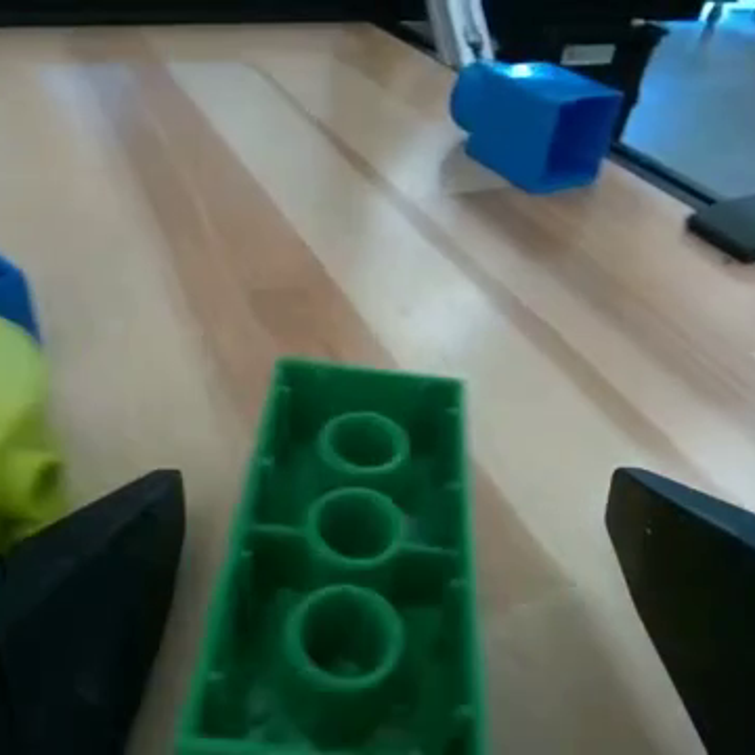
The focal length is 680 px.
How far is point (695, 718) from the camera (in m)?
0.09
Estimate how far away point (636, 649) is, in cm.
10.2
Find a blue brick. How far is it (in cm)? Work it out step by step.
Location: (535, 114)
Edges: (451, 92), (605, 154)
Size in the image = sqrt((605 - 451)^2 + (154 - 92)^2) = 166 px
True size ≈ 5.8 cm
Depth = focal length * true size / size in the image = 680 * 5.8 / 166 = 23.8 cm
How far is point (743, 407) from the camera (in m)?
0.15
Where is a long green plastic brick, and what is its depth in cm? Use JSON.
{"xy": [368, 454], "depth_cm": 9.9}
